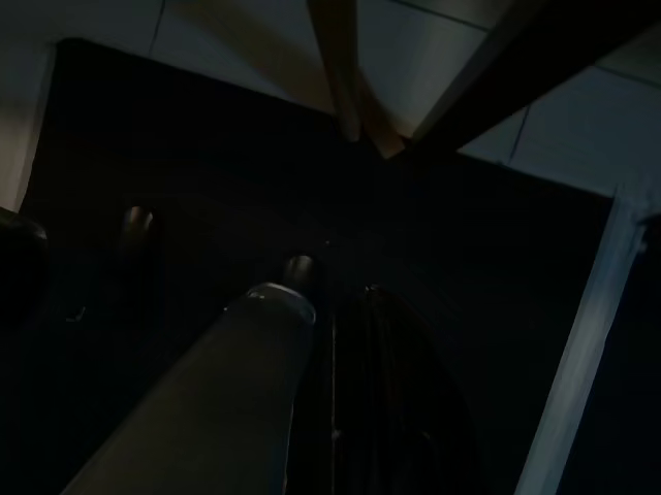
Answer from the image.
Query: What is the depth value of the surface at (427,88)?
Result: Approx. 62.2 cm
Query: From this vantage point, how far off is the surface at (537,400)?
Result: Approx. 63.3 cm
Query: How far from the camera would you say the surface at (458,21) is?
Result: Approx. 61.5 cm
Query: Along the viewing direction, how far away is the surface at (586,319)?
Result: Approx. 62.7 cm
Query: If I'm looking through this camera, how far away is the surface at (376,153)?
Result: Approx. 62.6 cm
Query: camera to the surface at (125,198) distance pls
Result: Approx. 64.2 cm
